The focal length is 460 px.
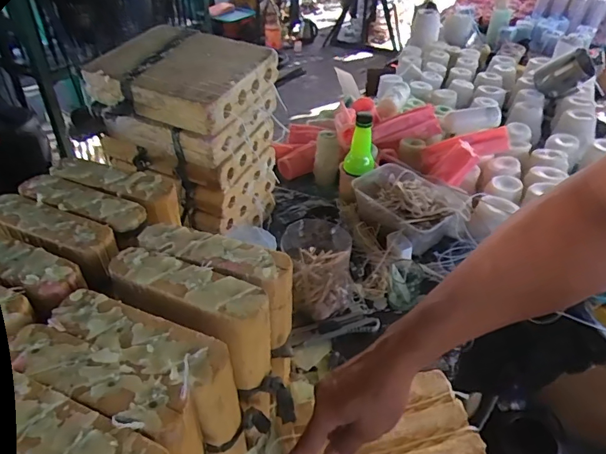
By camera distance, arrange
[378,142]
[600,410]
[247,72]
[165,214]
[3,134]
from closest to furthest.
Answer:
[165,214]
[247,72]
[378,142]
[600,410]
[3,134]

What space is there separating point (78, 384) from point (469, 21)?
6.270 feet

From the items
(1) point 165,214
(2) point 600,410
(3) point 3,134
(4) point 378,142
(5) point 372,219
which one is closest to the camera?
(1) point 165,214

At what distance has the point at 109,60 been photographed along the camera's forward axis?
26.15 inches

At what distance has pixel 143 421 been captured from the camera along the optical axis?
12.63 inches

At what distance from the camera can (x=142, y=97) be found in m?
0.624

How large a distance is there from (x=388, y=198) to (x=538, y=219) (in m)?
0.393

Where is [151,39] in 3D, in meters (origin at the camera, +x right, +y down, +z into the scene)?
(-0.235, -0.290, 0.709)

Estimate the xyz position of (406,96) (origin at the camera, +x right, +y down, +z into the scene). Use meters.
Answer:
(0.243, -0.306, 1.076)

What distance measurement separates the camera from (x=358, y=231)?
76.8 centimetres

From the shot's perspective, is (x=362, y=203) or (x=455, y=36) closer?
(x=362, y=203)

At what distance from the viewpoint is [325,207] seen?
33.15 inches

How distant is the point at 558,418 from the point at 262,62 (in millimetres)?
1196

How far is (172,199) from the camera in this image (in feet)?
1.826

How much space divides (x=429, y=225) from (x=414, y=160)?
0.240 metres

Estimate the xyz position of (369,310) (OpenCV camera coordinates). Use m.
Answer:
(0.098, 0.124, 0.681)

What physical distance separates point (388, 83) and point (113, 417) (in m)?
1.105

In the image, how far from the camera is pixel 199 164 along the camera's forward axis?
0.654 metres

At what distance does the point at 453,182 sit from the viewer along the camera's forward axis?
828 mm

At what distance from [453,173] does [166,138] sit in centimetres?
49.3

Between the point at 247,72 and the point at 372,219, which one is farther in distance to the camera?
the point at 372,219

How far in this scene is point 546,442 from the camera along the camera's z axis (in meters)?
1.196

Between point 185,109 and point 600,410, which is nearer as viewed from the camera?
point 185,109
